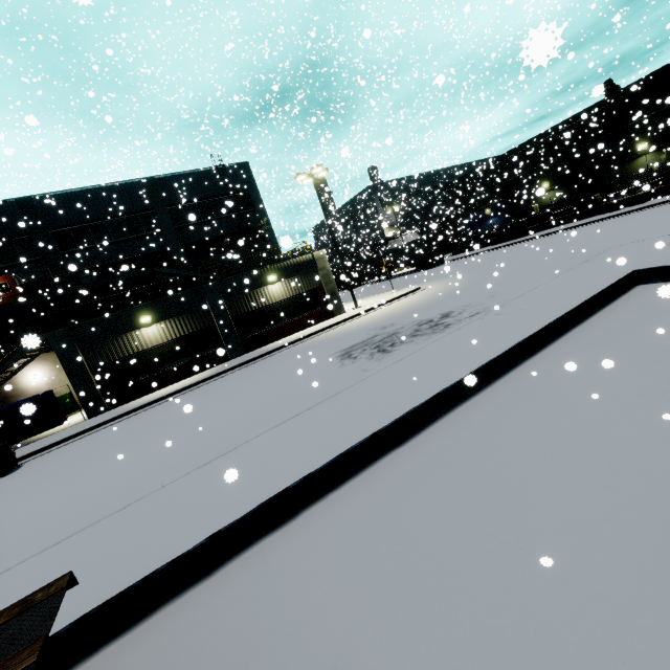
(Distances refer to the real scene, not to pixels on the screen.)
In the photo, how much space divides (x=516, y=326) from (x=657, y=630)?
22.5ft

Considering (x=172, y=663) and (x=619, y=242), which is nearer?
(x=172, y=663)

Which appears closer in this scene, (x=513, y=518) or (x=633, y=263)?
(x=513, y=518)

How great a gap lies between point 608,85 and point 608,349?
70.5 m

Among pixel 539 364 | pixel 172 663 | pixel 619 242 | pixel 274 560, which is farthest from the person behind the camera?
pixel 619 242

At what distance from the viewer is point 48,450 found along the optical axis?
14508 millimetres

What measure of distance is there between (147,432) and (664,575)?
43.4ft

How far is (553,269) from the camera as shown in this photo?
49.5 feet

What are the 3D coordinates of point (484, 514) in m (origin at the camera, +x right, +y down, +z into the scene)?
(1.71, 2.06, 3.85)

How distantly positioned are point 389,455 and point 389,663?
3002mm

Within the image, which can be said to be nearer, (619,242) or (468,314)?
(468,314)

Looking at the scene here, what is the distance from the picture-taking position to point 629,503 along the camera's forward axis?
3.39 meters

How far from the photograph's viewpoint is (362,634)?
3.04 meters

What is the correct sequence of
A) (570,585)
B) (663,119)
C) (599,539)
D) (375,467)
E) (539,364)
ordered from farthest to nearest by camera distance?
1. (663,119)
2. (539,364)
3. (375,467)
4. (599,539)
5. (570,585)

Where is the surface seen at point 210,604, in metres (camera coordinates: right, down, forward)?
(-1.47, 3.19, 3.96)

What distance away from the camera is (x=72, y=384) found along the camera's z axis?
58.2 ft

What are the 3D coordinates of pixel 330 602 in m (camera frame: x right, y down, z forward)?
(-0.05, 2.76, 3.46)

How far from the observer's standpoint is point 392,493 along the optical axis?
473cm

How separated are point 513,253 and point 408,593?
28228mm

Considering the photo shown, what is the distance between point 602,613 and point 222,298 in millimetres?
21213

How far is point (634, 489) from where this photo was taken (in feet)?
11.5

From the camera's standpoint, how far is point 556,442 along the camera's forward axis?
459cm

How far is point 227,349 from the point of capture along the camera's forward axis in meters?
21.3
